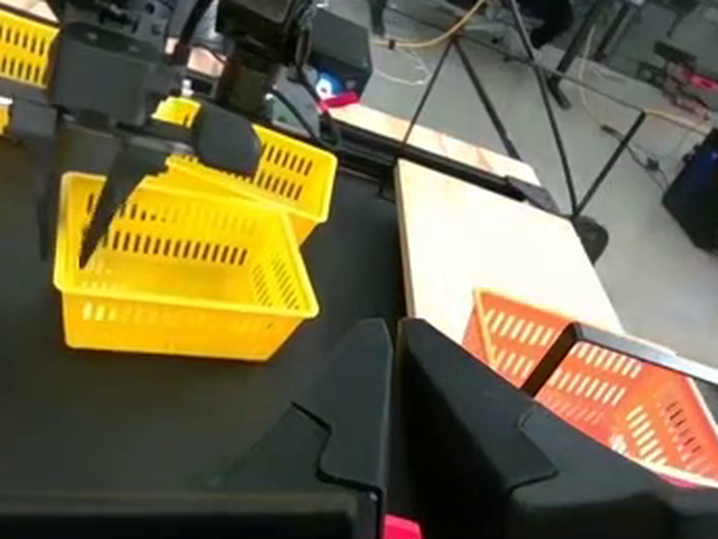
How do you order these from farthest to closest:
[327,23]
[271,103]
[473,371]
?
[327,23] → [271,103] → [473,371]

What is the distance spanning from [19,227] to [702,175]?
3503 millimetres

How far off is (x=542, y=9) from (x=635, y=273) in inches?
81.71

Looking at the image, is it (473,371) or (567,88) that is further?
(567,88)

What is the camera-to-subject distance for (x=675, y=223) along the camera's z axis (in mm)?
3401

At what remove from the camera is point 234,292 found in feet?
1.586

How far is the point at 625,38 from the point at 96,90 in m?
4.482

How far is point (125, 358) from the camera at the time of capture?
398mm

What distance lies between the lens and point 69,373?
37.5cm

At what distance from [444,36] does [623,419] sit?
3.906m

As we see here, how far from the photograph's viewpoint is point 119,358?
0.396 metres

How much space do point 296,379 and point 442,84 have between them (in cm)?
339.2

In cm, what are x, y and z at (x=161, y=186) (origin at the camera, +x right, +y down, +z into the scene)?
(-13.1, -5.5, 44.8)

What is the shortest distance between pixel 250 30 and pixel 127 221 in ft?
0.856

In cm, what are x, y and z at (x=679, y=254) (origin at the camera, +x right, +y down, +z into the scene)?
(143.6, -6.7, 309.7)

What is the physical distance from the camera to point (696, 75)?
423.4 cm

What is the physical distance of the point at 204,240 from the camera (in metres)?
0.479

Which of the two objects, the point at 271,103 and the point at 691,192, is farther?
the point at 691,192

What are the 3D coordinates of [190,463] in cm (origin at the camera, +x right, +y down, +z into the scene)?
(-8.9, 10.2, 36.2)

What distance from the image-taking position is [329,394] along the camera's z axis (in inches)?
3.13

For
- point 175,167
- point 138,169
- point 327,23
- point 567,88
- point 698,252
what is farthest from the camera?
point 567,88

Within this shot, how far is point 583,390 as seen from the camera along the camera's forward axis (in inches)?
17.44

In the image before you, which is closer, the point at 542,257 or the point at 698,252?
the point at 542,257
